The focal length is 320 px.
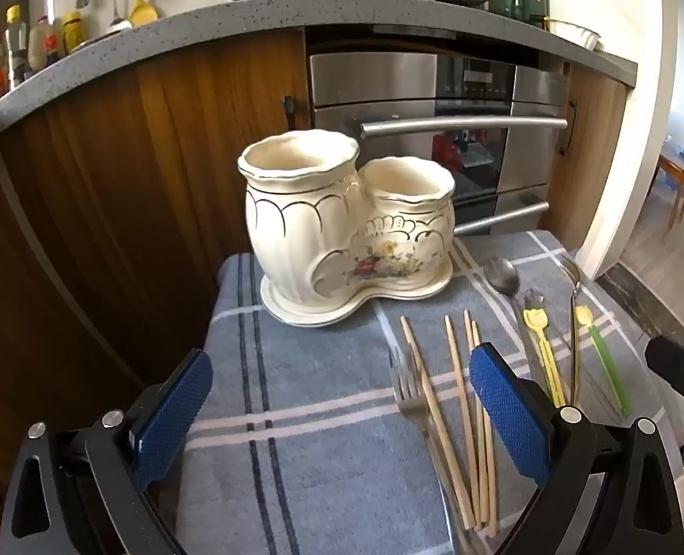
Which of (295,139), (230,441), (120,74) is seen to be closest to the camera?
(230,441)

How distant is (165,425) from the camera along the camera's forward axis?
7.1 cm

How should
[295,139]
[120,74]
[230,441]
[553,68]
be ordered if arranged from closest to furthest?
[230,441], [295,139], [120,74], [553,68]

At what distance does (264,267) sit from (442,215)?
146 mm

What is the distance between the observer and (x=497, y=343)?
0.262 metres

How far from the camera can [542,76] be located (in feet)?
1.500

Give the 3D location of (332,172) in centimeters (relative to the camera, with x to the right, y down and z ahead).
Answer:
(-0.6, -6.5, 18.9)

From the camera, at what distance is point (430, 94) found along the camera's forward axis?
42.6cm

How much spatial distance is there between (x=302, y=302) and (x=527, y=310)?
22.3 cm

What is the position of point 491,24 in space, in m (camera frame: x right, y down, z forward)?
(0.237, -0.392, 0.338)

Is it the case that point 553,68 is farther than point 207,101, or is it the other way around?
point 553,68

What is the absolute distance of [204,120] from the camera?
0.342 m

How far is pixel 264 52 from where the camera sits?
0.312 meters

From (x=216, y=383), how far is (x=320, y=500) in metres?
0.129

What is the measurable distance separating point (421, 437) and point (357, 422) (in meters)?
0.049

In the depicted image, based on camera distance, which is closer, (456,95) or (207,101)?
(207,101)

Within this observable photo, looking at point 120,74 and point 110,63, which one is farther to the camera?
point 120,74

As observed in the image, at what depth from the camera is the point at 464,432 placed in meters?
0.206

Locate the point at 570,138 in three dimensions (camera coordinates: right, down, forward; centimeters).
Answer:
(56.8, -33.4, 57.9)

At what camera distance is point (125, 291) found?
1.462ft

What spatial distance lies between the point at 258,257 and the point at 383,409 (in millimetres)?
151

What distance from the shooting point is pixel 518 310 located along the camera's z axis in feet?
0.936

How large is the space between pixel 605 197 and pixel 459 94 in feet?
2.770
